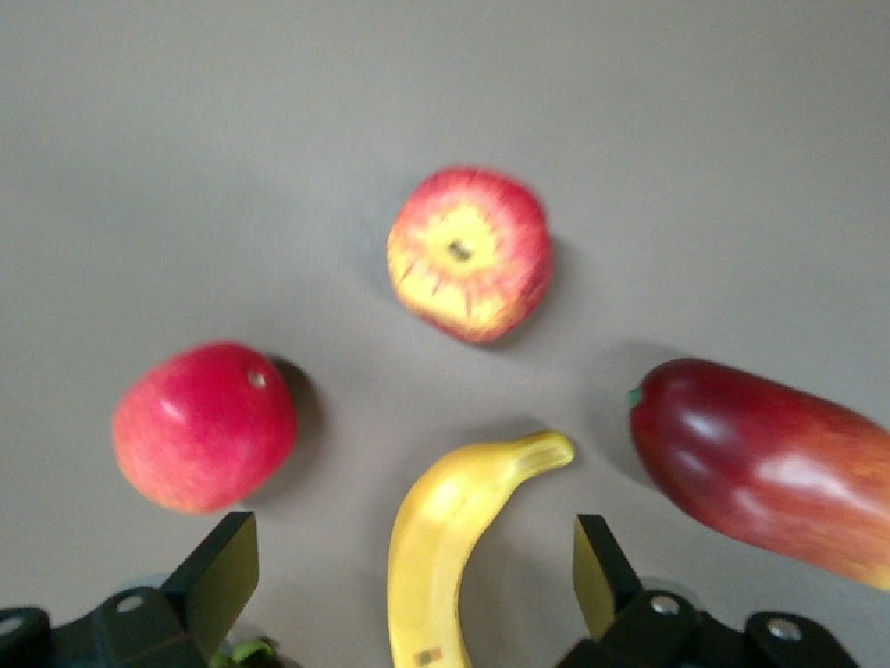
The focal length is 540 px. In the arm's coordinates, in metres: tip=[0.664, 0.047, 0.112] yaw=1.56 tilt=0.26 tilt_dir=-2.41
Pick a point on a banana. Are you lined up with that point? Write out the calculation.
Banana: pixel (459, 497)
Spot straight below the gripper: (455, 499)
Gap right in the image ≈ 0.002 m
Gap up in the image ≈ 0.001 m
Image right, in the arm's axes = (cos(yaw), sin(yaw)) = (cos(1.56), sin(1.56)) = (0.011, 1.000)
Image up, in the arm's axes = (-sin(yaw), cos(yaw)) = (-1.000, 0.011)
Move = gap right × image right + gap up × image up = 0.002 × (0.011, 1.000) + 0.001 × (-1.000, 0.011) = (-0.001, 0.002) m
Target = tip + move = (0.664, 0.047) + (-0.001, 0.002) = (0.663, 0.049) m
Distance to move = √((-0.001)² + 0.002²) = 0.002 m
Lined up (within 0.02 m)? 0.002 < 0.02, so yes
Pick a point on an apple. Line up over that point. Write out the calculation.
Apple: pixel (467, 247)
Spot straight below the gripper: (455, 499)
Gap right in the image ≈ 0.013 m
Gap up in the image ≈ 0.101 m
Image right, in the arm's axes = (cos(yaw), sin(yaw)) = (cos(1.56), sin(1.56)) = (0.011, 1.000)
Image up, in the arm's axes = (-sin(yaw), cos(yaw)) = (-1.000, 0.011)
Move = gap right × image right + gap up × image up = 0.013 × (0.011, 1.000) + 0.101 × (-1.000, 0.011) = (-0.101, 0.014) m
Target = tip + move = (0.664, 0.047) + (-0.101, 0.014) = (0.563, 0.061) m
Distance to move = √((-0.101)² + 0.014²) = 0.102 m
Lined up already (within 0.02 m)? 0.102 ≥ 0.02, so no
